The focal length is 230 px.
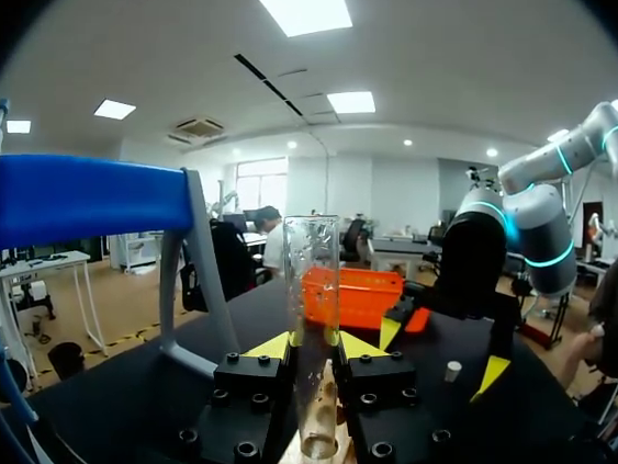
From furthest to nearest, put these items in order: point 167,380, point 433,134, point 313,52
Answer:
point 433,134 > point 313,52 > point 167,380

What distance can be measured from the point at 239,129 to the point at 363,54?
9.288 ft

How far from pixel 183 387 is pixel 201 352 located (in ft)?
0.297

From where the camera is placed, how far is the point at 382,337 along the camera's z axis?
0.179 m

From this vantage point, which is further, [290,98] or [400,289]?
[290,98]

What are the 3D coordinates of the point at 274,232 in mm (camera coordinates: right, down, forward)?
(-260, -1, 1775)

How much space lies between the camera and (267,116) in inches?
135.29

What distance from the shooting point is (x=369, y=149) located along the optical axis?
4.729 meters

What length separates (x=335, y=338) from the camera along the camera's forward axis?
87mm

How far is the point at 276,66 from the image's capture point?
2.051 m

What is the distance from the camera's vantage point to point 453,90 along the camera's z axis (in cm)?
203.3

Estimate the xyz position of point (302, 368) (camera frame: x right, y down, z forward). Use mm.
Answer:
(-3, 57, 86)

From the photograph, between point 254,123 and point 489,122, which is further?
point 254,123

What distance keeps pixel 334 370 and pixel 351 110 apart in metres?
3.581

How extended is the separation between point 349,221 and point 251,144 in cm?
256.0

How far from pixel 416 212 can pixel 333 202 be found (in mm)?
1917

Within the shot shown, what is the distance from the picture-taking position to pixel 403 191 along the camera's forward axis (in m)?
4.863

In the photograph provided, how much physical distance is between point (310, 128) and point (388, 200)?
235.5 cm

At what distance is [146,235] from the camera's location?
12.099 feet

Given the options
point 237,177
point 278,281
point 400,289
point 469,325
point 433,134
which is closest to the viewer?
point 469,325

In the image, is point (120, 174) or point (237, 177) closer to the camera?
point (120, 174)

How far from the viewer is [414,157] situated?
4.753 meters

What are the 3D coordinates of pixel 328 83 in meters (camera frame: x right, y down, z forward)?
(0.229, -1.811, 2.420)
